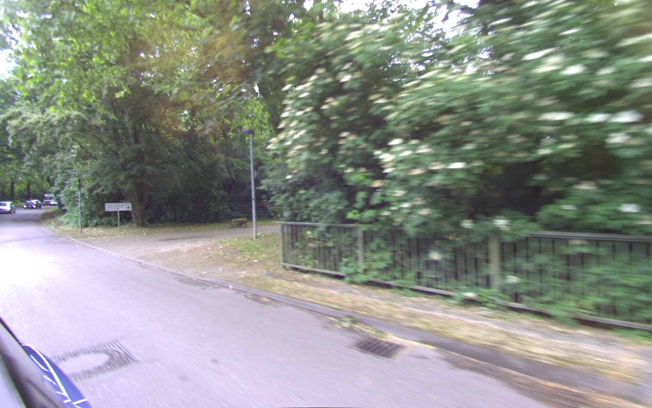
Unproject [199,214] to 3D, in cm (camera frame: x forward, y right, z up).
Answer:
(2245, -807, -76)

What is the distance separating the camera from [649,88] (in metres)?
3.09

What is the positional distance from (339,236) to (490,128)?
117 inches

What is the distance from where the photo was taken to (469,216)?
4.28 metres

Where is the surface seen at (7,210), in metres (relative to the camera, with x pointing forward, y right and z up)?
(47.07, -43.53, -1.00)

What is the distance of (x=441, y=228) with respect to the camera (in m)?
4.45

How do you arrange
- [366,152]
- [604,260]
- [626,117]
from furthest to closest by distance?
1. [366,152]
2. [604,260]
3. [626,117]

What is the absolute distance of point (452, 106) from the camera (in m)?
3.96

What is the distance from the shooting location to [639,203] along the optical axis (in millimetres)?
3211

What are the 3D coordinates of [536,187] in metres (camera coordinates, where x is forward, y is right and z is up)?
(5.77, 3.67, 0.26)

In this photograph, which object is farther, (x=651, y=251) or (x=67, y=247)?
(x=67, y=247)

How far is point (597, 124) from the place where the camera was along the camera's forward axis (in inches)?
126

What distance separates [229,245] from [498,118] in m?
8.93

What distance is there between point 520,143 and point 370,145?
190cm

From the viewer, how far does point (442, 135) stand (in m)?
4.43

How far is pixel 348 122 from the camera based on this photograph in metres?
5.13

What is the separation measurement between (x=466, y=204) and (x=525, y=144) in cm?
97

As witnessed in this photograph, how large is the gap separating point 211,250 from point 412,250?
6982 millimetres

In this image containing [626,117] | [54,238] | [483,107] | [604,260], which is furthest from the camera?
[54,238]

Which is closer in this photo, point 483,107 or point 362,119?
point 483,107

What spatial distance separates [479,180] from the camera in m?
4.03

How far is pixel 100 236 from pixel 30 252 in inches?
210

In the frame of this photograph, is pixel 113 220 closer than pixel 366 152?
No
